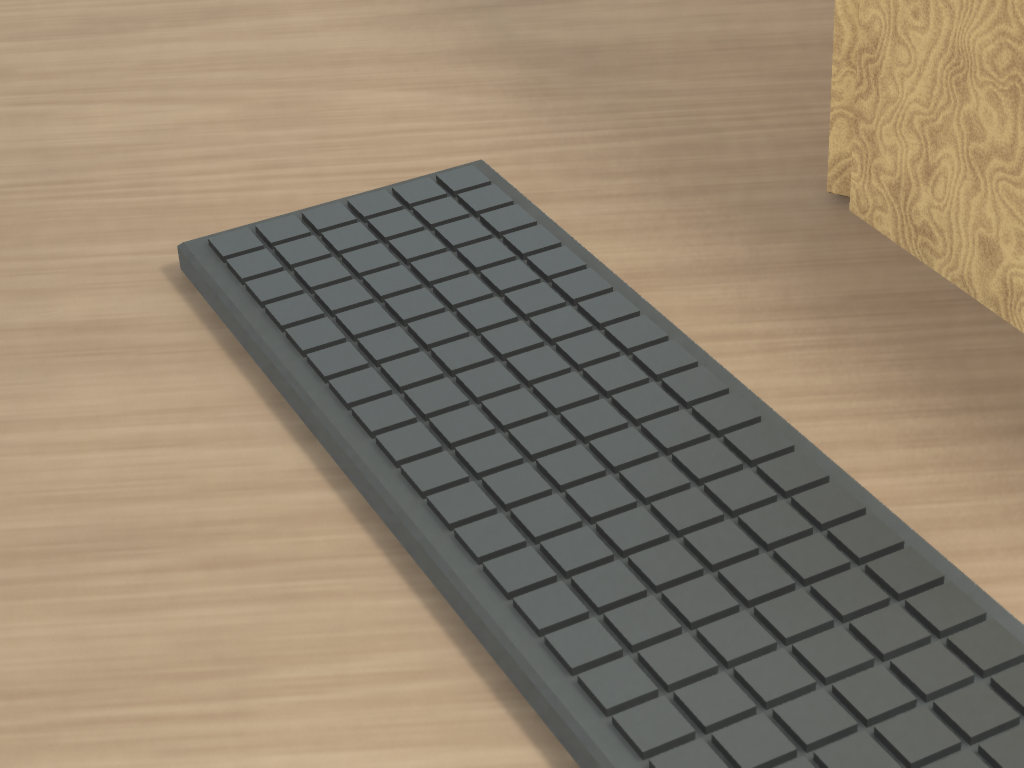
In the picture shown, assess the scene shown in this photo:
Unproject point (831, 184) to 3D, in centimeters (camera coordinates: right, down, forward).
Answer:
(12.5, -7.8, 81.7)

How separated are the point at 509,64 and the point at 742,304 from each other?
232 mm

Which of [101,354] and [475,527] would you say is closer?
[475,527]

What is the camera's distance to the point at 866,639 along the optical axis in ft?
1.885

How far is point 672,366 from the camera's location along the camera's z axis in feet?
2.276

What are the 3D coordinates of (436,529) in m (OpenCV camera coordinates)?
(-0.023, 0.044, 0.629)

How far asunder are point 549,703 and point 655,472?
0.104 m

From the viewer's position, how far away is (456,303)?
73.4 centimetres

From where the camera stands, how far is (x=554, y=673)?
57.2 cm

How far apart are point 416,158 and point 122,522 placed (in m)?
0.259

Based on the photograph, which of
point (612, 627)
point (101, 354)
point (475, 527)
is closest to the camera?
point (612, 627)

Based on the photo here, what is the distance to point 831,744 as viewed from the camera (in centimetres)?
54.0

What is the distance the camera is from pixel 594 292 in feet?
2.415

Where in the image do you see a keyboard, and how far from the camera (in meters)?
[611, 494], 0.635 meters

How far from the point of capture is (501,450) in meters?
0.657

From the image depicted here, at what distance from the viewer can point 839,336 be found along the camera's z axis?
736 millimetres

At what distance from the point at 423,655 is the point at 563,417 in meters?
0.106

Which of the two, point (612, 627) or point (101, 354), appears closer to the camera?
point (612, 627)
